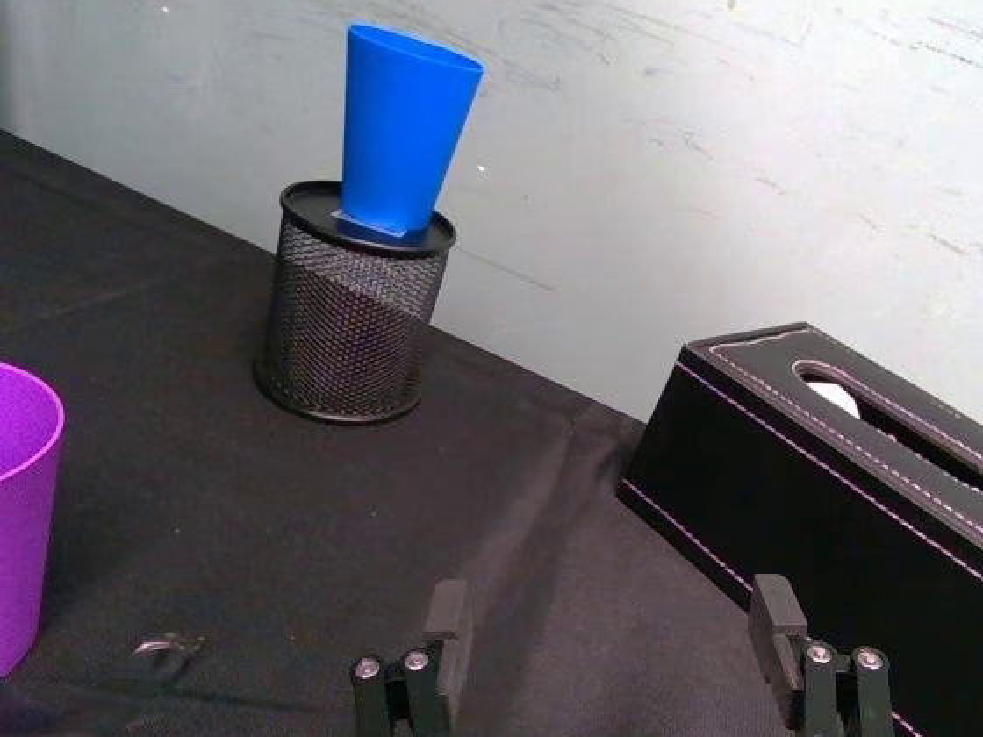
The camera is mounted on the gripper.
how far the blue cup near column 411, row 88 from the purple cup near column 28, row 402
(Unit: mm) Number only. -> 188
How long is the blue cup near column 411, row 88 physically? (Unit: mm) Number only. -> 95
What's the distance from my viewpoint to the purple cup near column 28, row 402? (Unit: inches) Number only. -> 7.5
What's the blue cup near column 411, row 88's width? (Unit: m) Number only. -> 0.051
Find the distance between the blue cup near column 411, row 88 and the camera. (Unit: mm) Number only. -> 296
